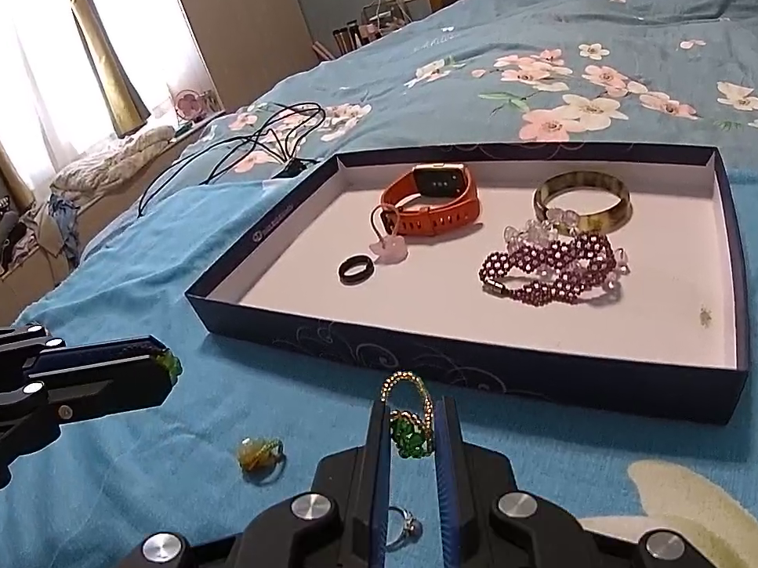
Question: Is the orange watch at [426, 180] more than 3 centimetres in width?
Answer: Yes.

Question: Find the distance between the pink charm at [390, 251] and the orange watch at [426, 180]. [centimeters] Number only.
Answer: 7.4

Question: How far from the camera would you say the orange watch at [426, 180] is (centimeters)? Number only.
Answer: 34.1

